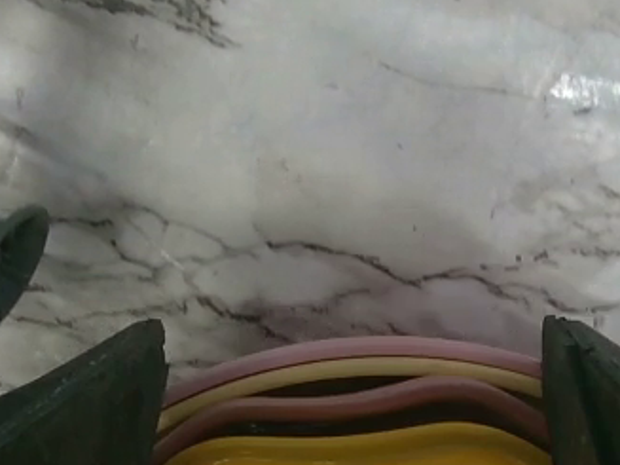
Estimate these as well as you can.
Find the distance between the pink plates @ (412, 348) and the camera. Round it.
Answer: 15 cm.
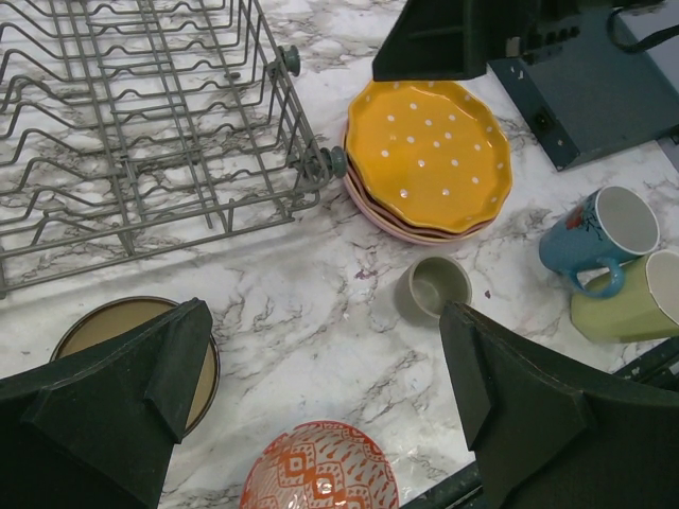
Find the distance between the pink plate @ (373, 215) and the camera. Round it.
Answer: 43 cm.
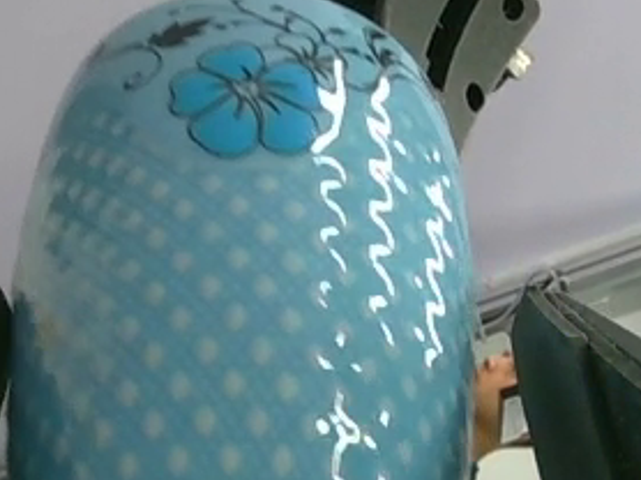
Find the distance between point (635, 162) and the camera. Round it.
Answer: 86 cm.
